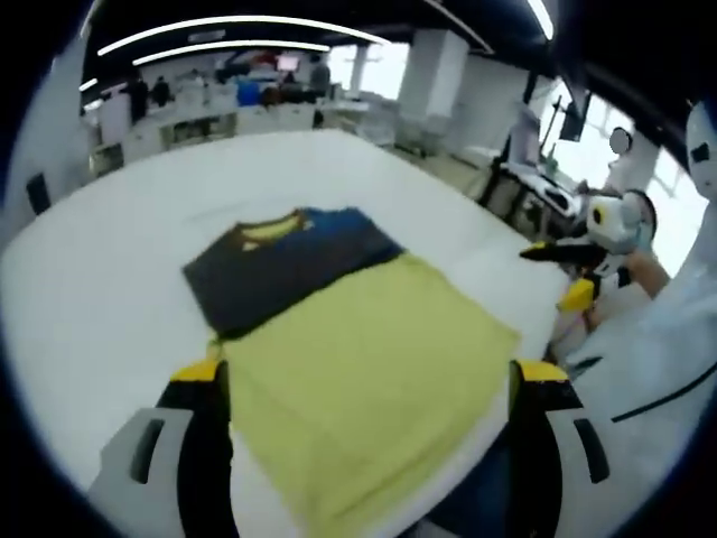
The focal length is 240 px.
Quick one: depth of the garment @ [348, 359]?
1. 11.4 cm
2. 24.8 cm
2.
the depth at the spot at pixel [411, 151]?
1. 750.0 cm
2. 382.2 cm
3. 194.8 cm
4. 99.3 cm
2.
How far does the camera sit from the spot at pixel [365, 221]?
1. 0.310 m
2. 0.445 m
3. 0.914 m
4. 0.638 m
2.
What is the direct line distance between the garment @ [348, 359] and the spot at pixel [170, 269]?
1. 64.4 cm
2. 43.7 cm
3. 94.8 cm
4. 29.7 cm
4.
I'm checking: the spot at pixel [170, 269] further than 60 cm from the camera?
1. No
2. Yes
1.
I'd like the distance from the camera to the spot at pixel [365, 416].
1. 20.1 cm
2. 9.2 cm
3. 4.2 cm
1.
